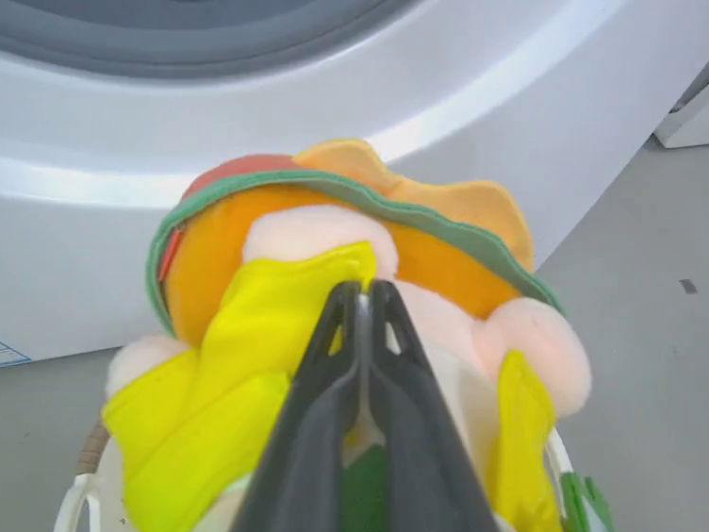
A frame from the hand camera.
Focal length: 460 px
<question>Point to any toy.</question>
<answer>434,259</answer>
